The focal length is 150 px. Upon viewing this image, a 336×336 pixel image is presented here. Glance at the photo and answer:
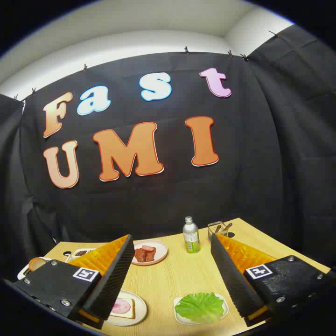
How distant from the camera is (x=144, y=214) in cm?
80.8

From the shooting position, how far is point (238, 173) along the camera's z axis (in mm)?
813

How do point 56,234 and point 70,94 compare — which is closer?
point 70,94

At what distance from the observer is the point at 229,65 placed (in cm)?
79.2

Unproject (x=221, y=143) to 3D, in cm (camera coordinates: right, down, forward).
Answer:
(29.5, -16.1, 80.4)

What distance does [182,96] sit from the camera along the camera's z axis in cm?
78.8

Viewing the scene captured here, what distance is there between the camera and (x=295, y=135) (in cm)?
65.3

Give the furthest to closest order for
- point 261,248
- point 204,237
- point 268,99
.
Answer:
point 268,99, point 204,237, point 261,248

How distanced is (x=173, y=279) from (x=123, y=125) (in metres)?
0.845

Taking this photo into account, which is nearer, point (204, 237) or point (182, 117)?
point (204, 237)

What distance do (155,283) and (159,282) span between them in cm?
1.7

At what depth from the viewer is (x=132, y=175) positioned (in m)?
0.799

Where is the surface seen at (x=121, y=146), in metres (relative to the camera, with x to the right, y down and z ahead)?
(-0.248, -0.134, 0.785)

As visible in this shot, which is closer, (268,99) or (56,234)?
(268,99)

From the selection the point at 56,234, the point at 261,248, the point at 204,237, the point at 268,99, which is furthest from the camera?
the point at 56,234

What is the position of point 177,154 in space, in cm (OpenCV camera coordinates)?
(5.0, -8.0, 79.9)

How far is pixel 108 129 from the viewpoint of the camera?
78.0 centimetres

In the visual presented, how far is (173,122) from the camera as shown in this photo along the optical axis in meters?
0.790

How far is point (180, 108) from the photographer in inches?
31.07

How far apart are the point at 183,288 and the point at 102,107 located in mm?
1037

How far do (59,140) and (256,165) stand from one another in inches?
48.00

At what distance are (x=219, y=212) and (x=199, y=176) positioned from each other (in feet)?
0.904

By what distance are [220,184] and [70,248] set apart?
0.939 meters
